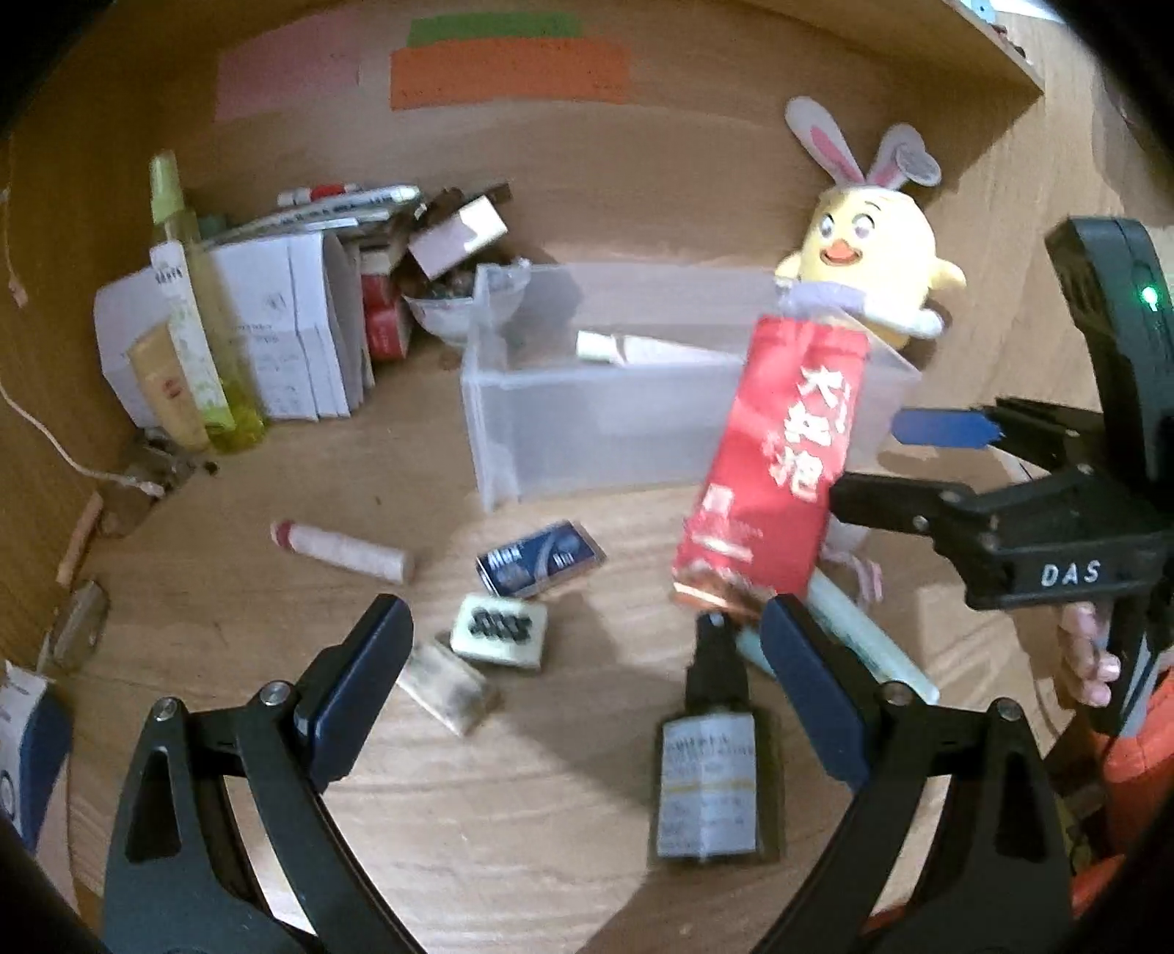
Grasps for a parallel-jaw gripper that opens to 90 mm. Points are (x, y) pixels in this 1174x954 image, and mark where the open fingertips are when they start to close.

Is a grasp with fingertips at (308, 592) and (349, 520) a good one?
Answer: Yes

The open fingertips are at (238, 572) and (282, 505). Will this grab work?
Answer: No

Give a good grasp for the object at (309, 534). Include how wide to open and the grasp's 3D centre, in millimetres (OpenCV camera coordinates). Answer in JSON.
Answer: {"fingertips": [[322, 585], [352, 530]], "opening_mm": 35, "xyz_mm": [-122, 40, 194]}

